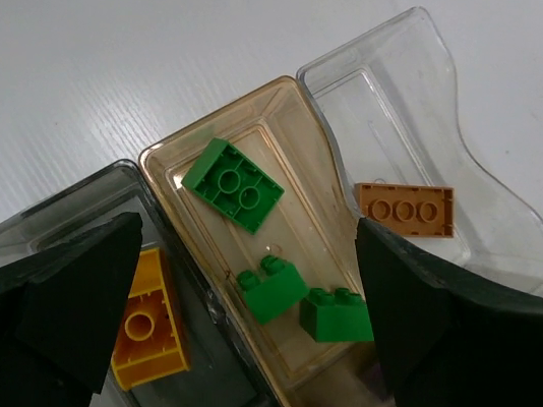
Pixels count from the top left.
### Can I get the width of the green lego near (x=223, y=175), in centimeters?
3.2 centimeters

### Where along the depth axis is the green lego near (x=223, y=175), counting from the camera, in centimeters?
21.6 centimeters

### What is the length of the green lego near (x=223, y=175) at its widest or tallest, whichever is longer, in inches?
2.0 inches

